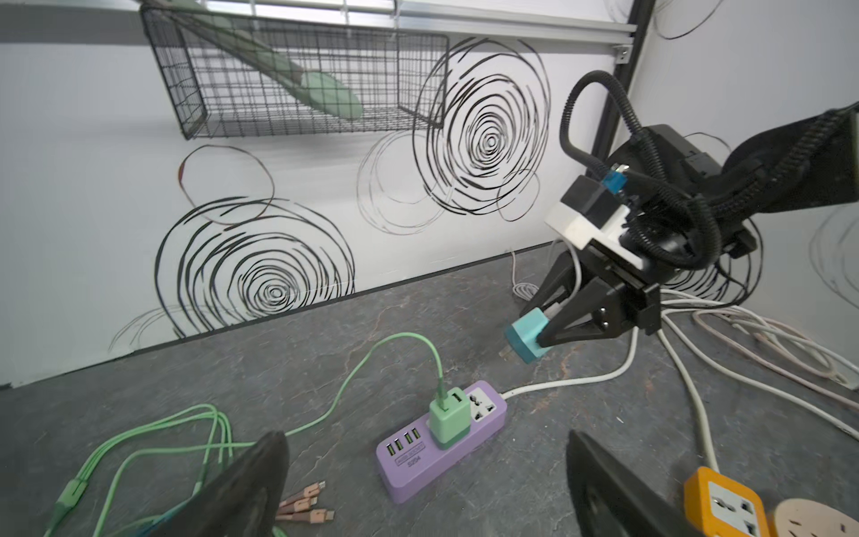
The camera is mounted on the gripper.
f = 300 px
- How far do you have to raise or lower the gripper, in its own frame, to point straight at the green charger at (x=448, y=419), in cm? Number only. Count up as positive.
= -16.9
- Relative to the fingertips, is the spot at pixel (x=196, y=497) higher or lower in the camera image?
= lower
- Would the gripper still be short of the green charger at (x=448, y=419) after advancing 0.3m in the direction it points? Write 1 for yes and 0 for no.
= 0
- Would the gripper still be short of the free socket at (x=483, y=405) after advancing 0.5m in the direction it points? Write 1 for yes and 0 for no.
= 0
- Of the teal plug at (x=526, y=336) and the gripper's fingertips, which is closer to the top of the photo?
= the teal plug at (x=526, y=336)
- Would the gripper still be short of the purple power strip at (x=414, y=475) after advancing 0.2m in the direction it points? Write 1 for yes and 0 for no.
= 0
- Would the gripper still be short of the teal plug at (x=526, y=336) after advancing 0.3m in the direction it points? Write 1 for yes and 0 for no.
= 0
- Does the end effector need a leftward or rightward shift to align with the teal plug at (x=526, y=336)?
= right
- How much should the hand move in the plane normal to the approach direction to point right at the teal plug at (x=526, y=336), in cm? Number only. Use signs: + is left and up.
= [-10.3, -10.0]
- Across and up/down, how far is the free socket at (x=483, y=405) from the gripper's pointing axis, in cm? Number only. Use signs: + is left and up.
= [-7.3, -21.0]
